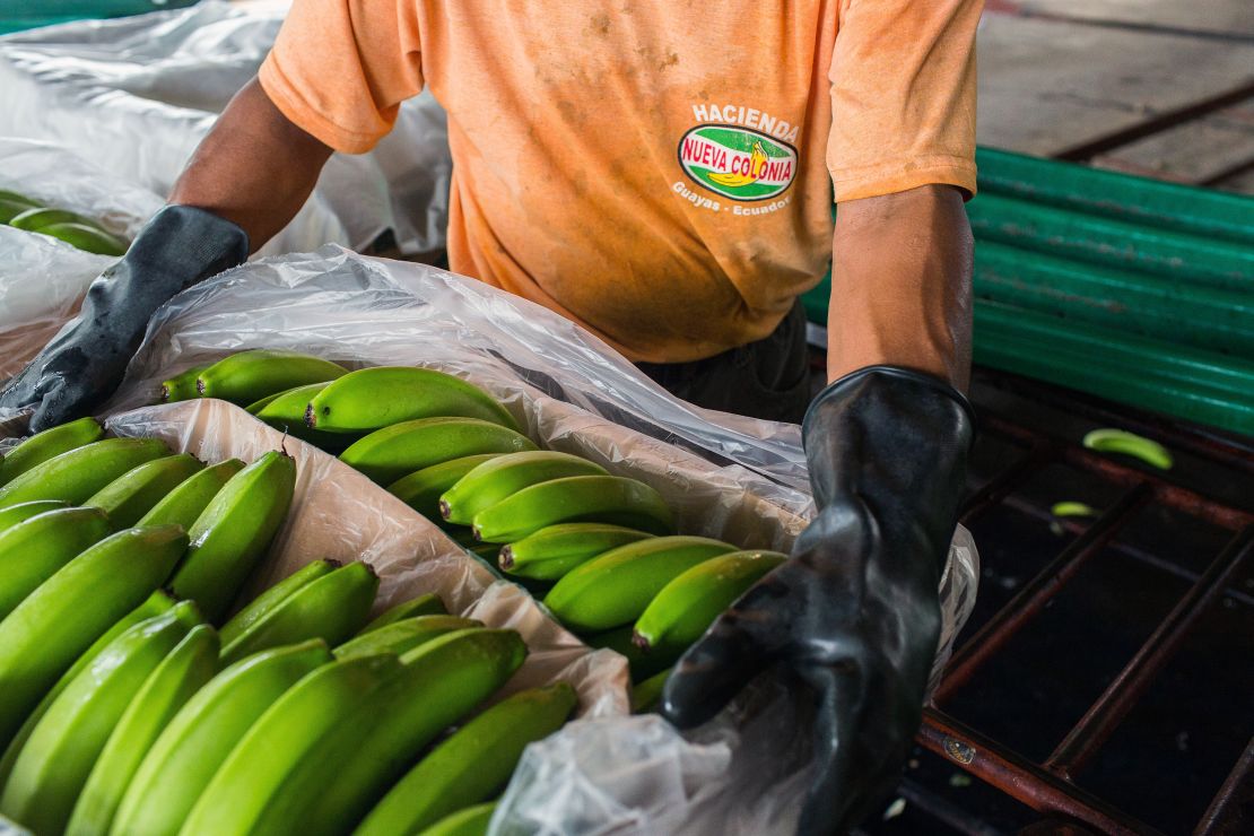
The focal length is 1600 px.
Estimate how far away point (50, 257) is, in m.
1.517
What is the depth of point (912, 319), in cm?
118.9
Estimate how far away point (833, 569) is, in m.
1.005
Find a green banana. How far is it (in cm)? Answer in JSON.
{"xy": [400, 399], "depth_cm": 123.7}
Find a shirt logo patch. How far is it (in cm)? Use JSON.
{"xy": [738, 162], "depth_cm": 142.4}
